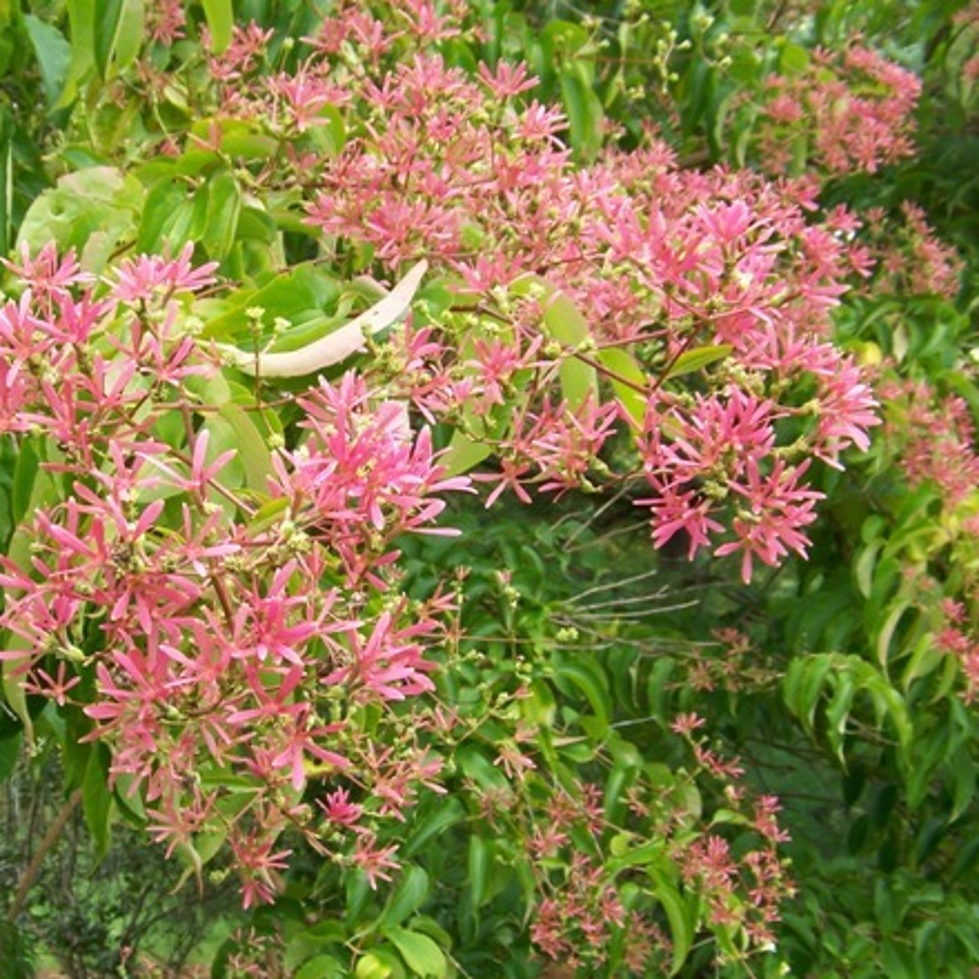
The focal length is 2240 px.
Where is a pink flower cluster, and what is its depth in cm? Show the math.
Position in the image: (624, 272)
Edges: (250, 78), (837, 459)
Size in the image = √((837 − 250)² + (459 − 78)²) = 700 px
Actual size ≈ 31.0 cm
Depth = focal length × actual size / size in the image = 2240 × 31.0 / 700 = 99.2 cm
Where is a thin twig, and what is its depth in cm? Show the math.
Position in the image: (41, 857)
Edges: (7, 922), (76, 790)
Size in the image = √((76 − 7)² + (922 − 790)²) = 149 px
Actual size ≈ 9.3 cm
Depth = focal length × actual size / size in the image = 2240 × 9.3 / 149 = 139.8 cm
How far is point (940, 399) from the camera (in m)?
1.717
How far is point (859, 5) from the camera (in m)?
1.917
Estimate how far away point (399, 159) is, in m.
1.076
